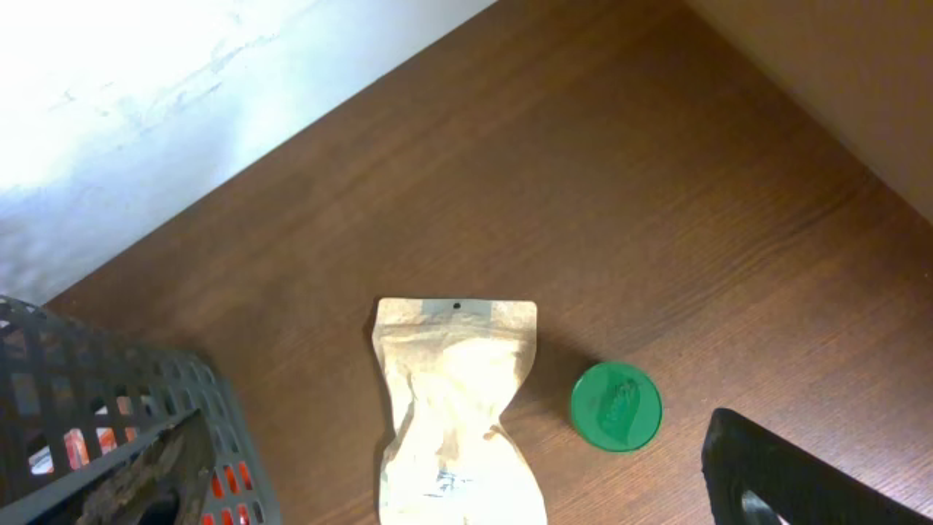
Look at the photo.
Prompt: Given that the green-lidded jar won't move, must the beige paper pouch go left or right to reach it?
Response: right

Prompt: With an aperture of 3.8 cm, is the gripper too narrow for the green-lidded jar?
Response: yes

